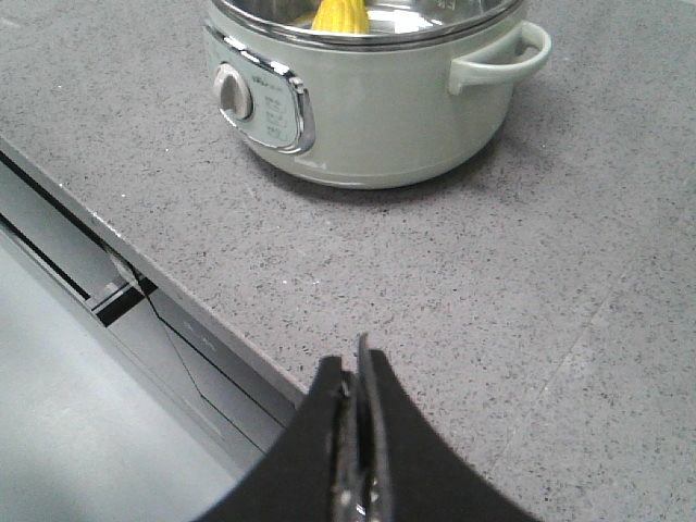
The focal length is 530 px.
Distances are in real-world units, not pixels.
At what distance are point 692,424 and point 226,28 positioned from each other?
0.376 m

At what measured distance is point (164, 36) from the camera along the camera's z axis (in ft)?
1.937

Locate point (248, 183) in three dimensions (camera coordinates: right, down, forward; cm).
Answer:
(-7.9, -5.4, 44.1)

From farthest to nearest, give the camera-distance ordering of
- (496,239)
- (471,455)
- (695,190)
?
(695,190)
(496,239)
(471,455)

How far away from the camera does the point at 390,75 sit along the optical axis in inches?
12.99

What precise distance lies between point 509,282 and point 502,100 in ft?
0.437

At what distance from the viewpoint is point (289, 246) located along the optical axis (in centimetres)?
39.7

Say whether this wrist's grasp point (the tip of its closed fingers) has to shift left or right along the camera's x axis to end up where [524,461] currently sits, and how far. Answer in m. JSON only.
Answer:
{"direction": "right", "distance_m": 0.096}

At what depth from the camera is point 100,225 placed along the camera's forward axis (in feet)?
1.392

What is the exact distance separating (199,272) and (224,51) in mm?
153

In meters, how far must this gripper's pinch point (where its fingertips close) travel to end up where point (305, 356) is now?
0.228

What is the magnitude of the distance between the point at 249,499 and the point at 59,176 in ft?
1.490

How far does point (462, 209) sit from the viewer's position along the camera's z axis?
0.419 metres

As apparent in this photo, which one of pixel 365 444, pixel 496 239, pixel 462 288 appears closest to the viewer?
pixel 365 444

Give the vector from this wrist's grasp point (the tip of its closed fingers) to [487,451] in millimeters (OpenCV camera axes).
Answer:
(77, 82, 185)

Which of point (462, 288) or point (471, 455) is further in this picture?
point (462, 288)

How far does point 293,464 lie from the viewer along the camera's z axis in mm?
74

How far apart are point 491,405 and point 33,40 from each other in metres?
0.595

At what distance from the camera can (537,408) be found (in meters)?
0.317

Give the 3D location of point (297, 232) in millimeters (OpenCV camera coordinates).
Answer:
(-36, -12, 406)

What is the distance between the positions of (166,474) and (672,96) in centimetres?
108.9

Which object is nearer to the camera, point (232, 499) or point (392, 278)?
point (232, 499)

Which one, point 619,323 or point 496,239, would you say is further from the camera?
point 496,239

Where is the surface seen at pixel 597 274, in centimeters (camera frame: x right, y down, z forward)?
(17.7, 1.8, 37.7)

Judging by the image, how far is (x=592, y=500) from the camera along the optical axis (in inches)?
11.19

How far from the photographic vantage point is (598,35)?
1.896ft

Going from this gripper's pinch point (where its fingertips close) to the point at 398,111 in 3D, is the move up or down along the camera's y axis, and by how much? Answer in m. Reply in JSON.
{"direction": "up", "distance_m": 0.122}
